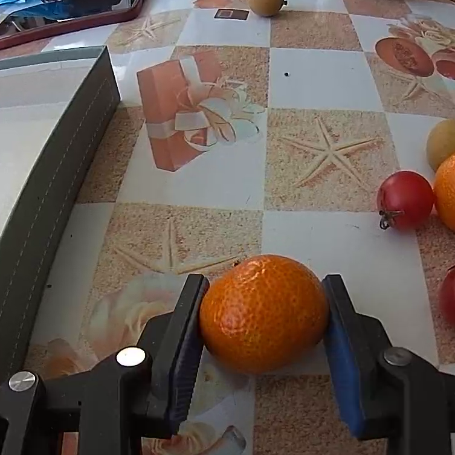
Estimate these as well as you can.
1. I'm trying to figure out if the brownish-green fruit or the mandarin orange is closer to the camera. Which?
mandarin orange
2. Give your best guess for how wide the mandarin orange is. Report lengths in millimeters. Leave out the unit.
36
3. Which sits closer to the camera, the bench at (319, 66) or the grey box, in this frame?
grey box
